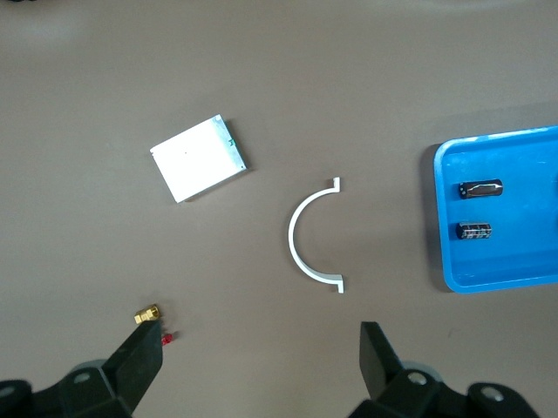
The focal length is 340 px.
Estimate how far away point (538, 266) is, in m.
0.587
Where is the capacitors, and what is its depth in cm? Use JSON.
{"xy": [479, 189], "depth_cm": 55.7}
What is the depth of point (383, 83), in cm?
57.3
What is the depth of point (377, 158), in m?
0.584
